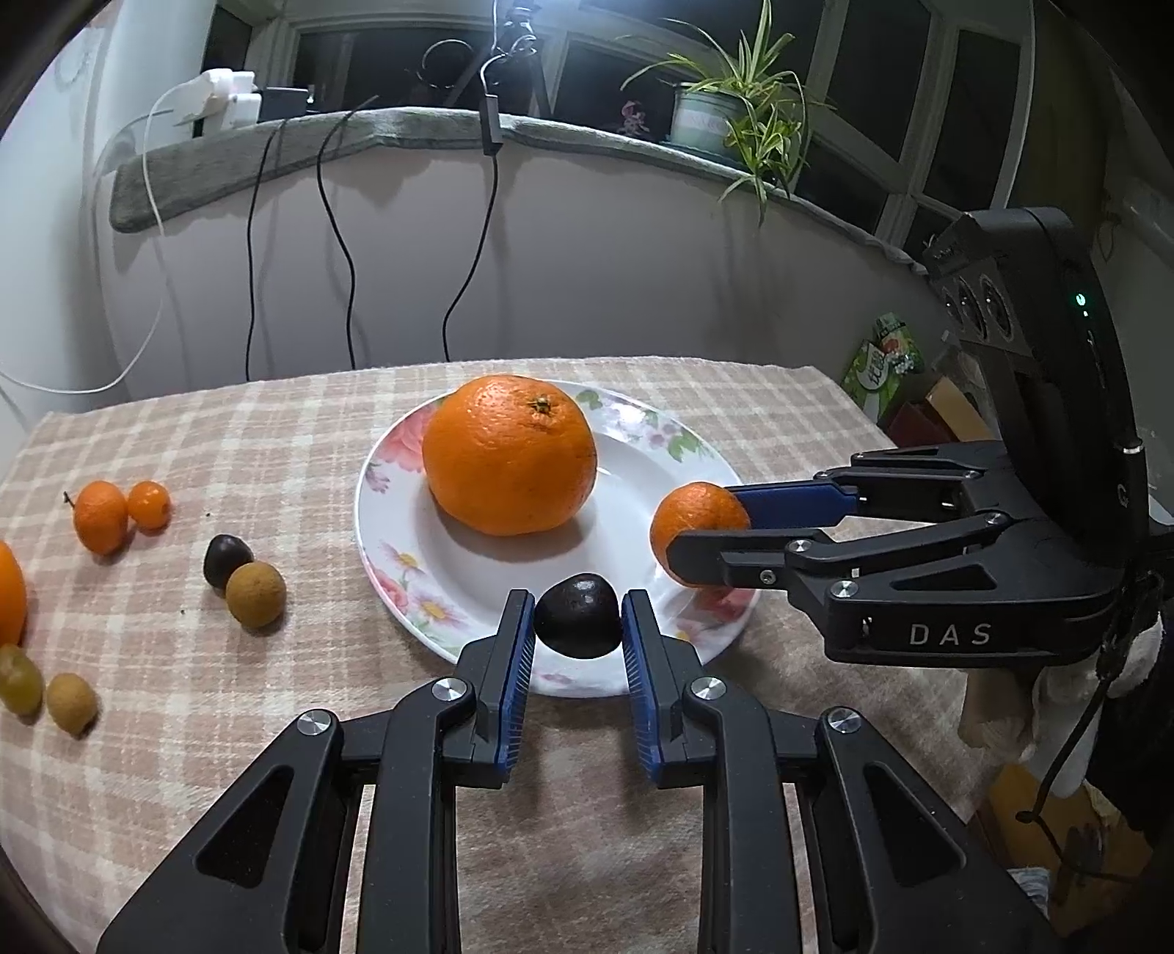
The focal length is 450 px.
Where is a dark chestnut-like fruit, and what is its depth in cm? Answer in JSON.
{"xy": [578, 615], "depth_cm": 11.0}
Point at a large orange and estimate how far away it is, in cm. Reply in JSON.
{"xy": [511, 456], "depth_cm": 16.3}
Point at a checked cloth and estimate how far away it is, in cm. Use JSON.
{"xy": [294, 456], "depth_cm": 21.4}
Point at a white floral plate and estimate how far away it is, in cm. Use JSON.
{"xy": [639, 470], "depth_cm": 23.7}
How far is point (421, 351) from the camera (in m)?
0.479
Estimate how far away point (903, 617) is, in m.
0.073
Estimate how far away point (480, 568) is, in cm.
18.3
